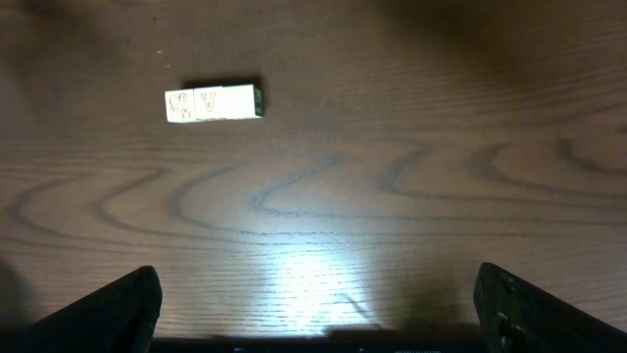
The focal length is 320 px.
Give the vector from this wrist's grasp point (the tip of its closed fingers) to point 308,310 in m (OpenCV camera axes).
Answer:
(-0.002, 0.116, 0.259)

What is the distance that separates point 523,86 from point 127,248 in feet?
1.501

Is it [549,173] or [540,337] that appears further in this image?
[549,173]

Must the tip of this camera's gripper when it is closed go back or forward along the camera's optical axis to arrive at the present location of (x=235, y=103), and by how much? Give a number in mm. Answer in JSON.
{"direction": "forward", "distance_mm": 211}

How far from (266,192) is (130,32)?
0.228 meters

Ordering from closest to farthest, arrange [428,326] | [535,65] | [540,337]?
[540,337]
[535,65]
[428,326]

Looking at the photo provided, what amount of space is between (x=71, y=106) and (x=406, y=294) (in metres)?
0.429

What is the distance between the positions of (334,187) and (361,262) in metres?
0.086

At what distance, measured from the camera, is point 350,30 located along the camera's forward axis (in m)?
0.315

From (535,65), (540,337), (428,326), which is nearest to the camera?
(540,337)

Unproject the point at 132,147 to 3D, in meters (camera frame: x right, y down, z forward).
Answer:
(-0.200, -0.031, 0.355)

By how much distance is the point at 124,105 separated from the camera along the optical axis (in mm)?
351

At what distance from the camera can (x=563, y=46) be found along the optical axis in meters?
0.294

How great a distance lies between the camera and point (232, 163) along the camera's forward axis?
34.4cm

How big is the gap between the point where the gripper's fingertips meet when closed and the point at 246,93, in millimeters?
245

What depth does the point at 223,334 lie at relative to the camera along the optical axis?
369 mm

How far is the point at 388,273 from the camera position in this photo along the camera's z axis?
13.34 inches

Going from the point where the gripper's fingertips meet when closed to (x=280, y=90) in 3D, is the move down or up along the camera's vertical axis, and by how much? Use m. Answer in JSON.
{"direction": "up", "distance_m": 0.122}

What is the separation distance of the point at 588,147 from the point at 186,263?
0.433 m

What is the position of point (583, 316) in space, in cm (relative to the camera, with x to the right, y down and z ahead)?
(5.6, 2.9, 6.5)

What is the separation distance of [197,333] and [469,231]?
328 mm

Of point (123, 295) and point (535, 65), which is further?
point (535, 65)

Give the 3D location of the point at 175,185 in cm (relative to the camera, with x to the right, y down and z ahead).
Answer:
(-15.0, 1.2, 35.4)

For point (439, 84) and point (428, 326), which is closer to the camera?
point (439, 84)

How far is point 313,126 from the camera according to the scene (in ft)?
1.082

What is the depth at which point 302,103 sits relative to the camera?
1.078ft

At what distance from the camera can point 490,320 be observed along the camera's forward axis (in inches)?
3.44
